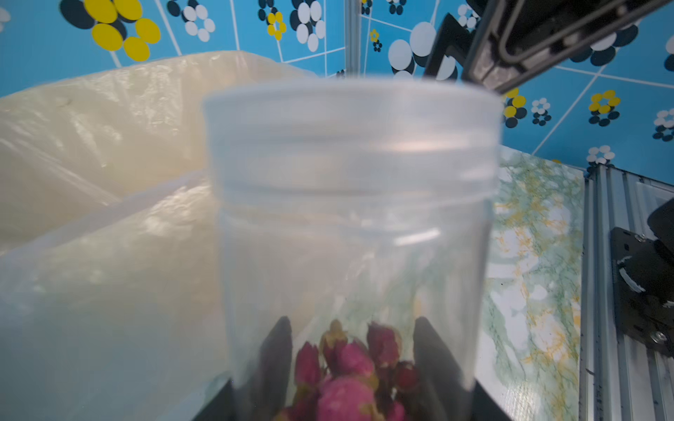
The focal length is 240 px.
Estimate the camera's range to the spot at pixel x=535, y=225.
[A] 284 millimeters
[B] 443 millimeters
[B]
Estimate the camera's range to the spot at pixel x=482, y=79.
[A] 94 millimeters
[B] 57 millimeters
[A]
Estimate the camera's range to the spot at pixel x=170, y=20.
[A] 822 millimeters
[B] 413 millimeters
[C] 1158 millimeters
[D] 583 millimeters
[B]
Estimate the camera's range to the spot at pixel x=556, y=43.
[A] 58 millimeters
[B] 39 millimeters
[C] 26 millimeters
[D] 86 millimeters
[D]
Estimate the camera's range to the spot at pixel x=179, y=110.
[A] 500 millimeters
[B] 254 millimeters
[B]
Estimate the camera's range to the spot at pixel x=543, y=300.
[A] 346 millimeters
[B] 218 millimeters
[A]
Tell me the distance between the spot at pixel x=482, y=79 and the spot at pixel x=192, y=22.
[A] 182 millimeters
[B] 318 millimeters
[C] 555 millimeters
[C]
